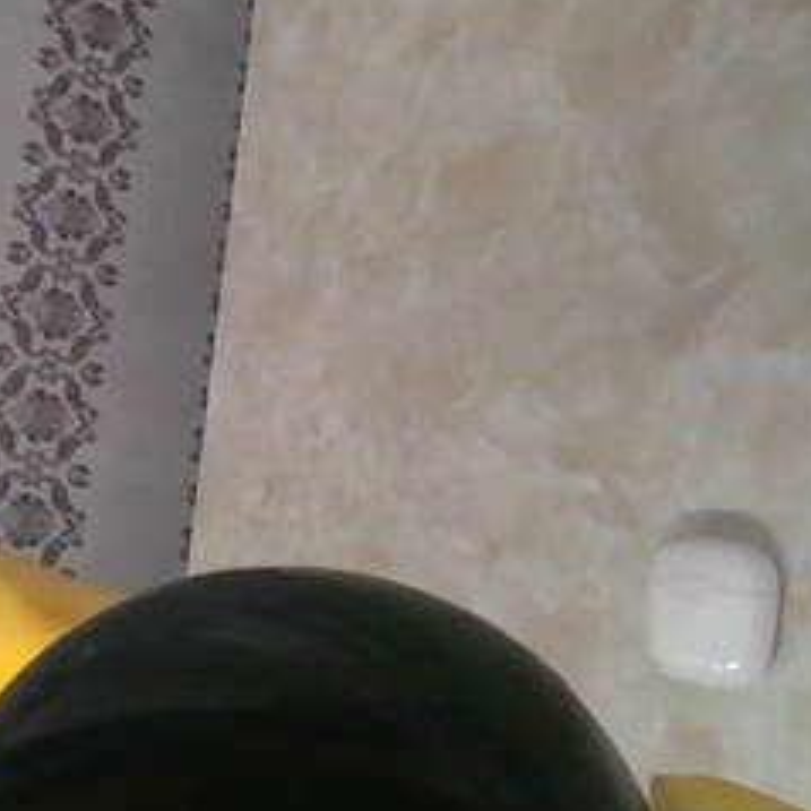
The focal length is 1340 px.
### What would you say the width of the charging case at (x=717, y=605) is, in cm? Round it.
4cm.

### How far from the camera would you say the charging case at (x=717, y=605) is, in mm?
407mm.

